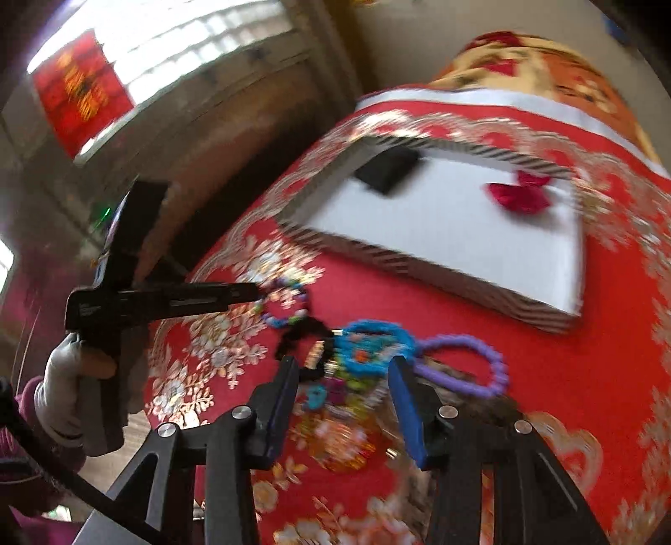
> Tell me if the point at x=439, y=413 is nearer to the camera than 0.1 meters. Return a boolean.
True
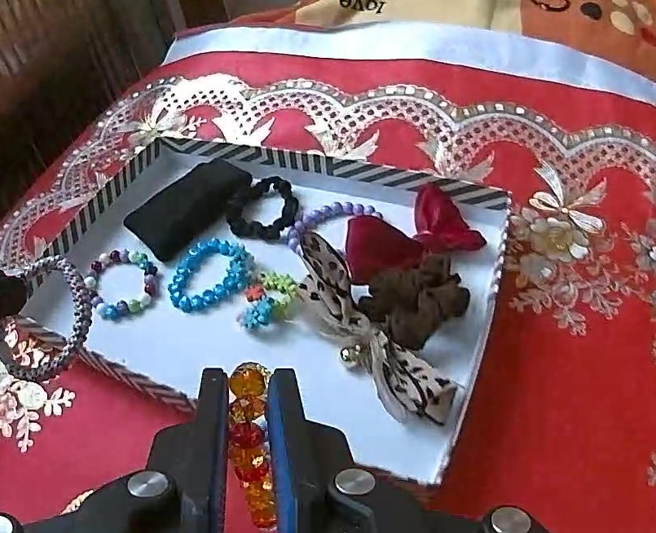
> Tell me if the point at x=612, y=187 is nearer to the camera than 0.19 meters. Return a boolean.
False
